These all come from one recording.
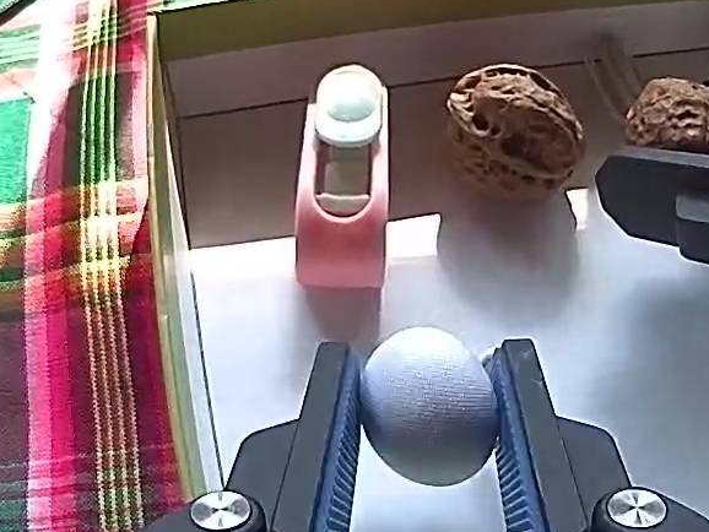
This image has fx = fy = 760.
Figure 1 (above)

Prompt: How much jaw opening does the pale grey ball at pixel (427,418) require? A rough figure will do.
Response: 25 mm.

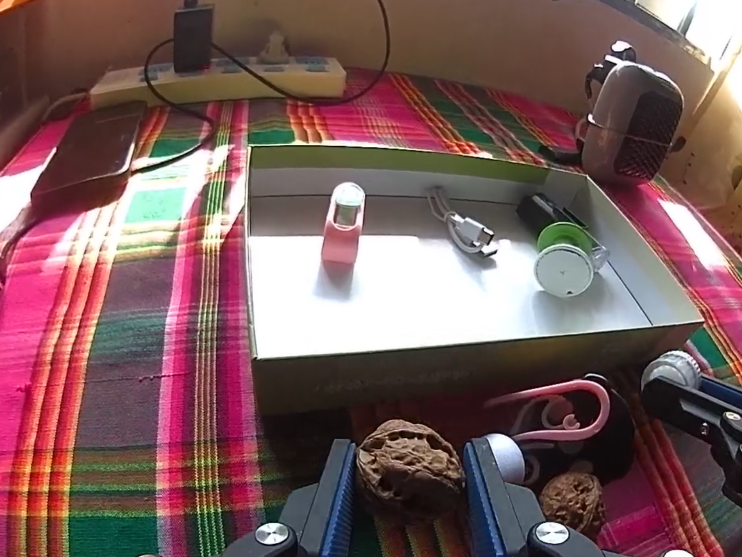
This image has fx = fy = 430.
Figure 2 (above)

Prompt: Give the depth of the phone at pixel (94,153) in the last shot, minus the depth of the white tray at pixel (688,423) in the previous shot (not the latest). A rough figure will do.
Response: 76 mm.

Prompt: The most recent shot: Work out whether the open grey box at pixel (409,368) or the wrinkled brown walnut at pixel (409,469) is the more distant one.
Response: The open grey box.

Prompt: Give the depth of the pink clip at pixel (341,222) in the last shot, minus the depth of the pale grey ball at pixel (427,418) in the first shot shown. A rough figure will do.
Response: 104 mm.

